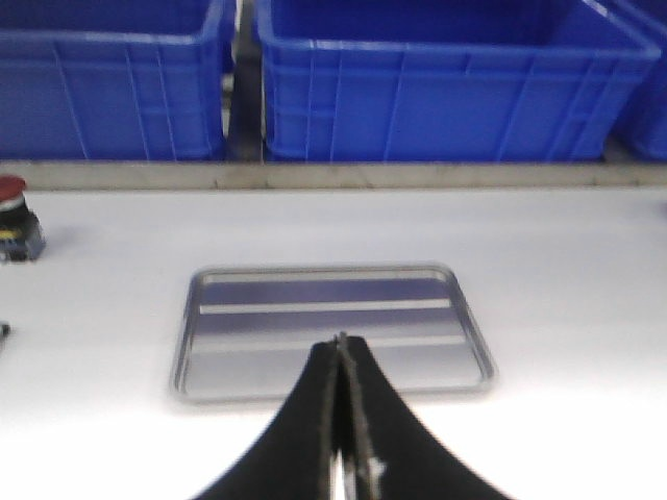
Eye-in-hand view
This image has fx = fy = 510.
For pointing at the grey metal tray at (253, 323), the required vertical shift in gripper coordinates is down.
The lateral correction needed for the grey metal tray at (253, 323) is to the left.
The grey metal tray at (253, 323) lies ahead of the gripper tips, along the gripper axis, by 268mm.
